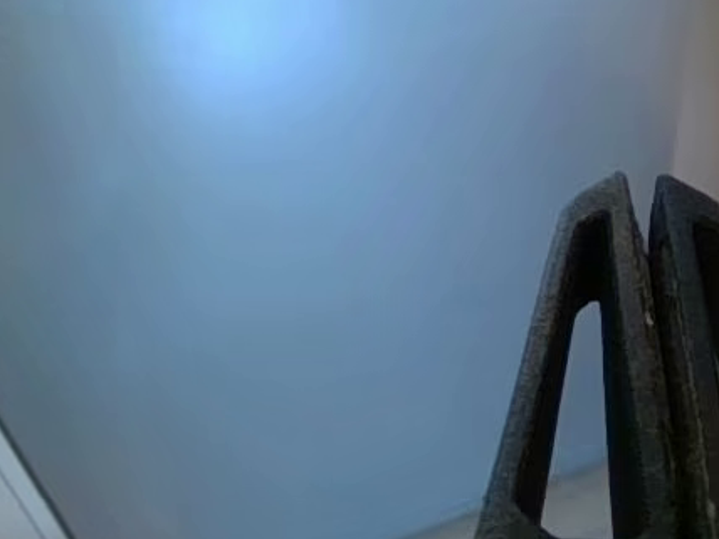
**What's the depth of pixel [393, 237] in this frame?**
0.929 metres

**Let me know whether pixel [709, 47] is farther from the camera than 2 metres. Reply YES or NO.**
NO

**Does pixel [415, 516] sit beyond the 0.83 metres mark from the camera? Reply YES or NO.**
YES

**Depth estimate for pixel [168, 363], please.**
0.947 metres

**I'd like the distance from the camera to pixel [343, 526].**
1.196 metres

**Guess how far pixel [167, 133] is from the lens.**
0.795 metres

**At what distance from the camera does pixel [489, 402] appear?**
1.103 metres

